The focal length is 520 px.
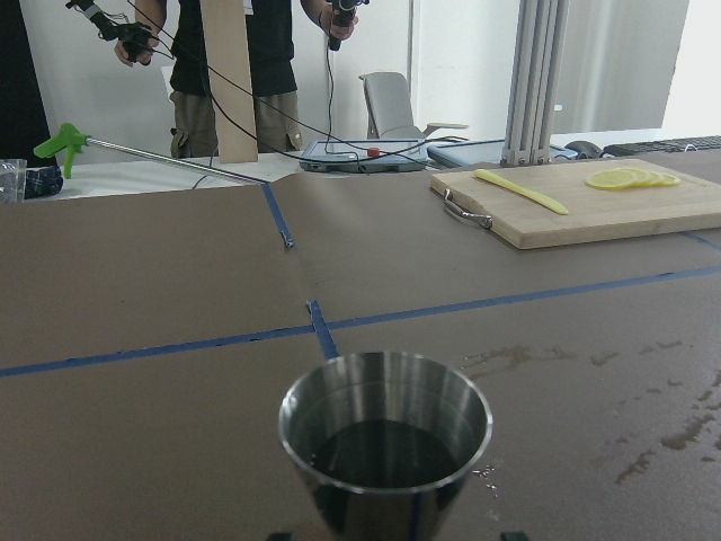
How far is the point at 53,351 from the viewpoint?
1.170 ft

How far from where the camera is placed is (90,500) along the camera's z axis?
0.797 ft

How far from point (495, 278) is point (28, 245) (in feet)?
1.521

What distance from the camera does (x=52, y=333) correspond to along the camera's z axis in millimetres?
378

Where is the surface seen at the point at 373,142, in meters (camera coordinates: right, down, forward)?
(0.032, -0.338, 1.352)

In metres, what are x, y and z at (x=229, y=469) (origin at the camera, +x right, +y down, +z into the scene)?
(-0.065, 0.097, 0.260)

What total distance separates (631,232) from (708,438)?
298 mm

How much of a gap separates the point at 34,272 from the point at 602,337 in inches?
18.87

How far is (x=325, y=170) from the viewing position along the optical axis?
3.908 feet

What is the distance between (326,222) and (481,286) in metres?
0.214

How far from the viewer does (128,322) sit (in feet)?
1.279

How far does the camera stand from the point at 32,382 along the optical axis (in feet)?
1.068

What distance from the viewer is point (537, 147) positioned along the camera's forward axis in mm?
780

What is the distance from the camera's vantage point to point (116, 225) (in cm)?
58.0

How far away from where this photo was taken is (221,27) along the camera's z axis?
3.821ft

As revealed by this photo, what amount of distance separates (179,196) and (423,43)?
87.92 inches

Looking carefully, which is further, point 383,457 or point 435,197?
point 435,197

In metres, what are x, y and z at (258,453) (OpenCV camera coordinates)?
(-0.053, 0.092, 0.269)

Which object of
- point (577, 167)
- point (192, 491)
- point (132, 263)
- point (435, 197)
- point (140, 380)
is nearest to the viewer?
point (192, 491)

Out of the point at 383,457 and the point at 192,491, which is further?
the point at 192,491

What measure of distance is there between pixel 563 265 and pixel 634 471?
0.248 m

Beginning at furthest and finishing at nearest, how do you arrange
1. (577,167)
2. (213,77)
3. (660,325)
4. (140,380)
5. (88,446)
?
1. (213,77)
2. (577,167)
3. (660,325)
4. (140,380)
5. (88,446)
